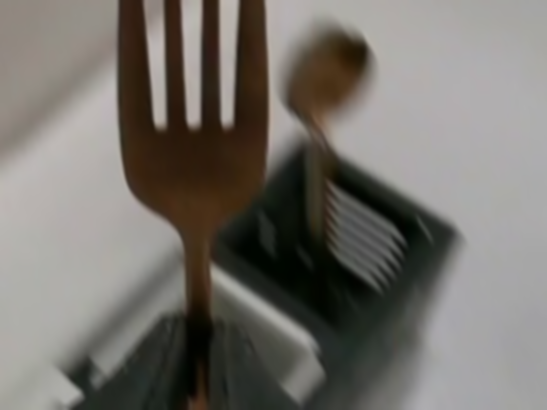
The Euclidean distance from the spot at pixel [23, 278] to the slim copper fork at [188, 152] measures 17 in.
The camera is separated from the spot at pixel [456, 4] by 27 in.
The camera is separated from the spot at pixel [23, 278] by 21 in.
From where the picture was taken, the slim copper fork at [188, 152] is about 5 in away.
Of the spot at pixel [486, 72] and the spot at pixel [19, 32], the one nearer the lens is the spot at pixel [19, 32].
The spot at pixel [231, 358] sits 4 in from the camera.
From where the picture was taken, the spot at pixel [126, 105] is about 5 in away.
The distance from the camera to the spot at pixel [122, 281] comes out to 21 in.
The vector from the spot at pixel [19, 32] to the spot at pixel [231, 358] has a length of 18 in.
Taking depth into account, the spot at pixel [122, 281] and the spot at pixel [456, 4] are 16 in apart.
